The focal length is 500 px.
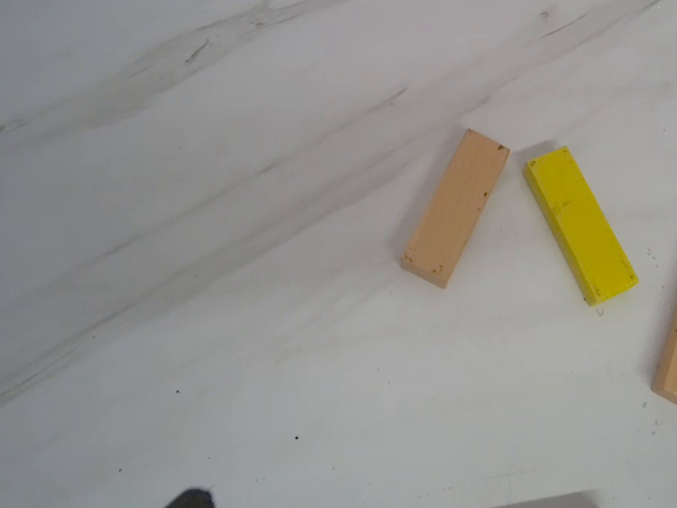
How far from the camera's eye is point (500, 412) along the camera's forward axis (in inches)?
10.23

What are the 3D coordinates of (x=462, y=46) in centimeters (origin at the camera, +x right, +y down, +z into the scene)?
(8.4, -13.2, 32.9)

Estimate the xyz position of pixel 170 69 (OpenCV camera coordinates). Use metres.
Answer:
(-0.100, -0.109, 0.350)

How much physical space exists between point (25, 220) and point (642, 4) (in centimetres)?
41.4

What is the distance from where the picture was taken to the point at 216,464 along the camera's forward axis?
10.82 inches

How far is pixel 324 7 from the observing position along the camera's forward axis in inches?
13.86

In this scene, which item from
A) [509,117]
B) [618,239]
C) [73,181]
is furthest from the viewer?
[73,181]

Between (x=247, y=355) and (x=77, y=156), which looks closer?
(x=247, y=355)

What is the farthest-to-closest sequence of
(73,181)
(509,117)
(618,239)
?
(73,181)
(509,117)
(618,239)

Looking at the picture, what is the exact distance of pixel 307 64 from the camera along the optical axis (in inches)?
13.36

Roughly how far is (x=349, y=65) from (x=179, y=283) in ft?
0.528

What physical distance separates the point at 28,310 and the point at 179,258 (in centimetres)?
7.6

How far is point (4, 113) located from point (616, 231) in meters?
0.371

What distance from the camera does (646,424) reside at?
24.6 cm

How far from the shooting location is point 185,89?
1.127 ft

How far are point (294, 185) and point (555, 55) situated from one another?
0.193m

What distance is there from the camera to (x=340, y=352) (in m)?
0.282

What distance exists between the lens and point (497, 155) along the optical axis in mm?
287

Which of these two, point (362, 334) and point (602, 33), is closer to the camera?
point (362, 334)

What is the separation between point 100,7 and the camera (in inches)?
14.57

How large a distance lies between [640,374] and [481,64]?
8.22 inches

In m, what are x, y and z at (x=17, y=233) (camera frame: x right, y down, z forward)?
(-0.168, -0.012, 0.327)
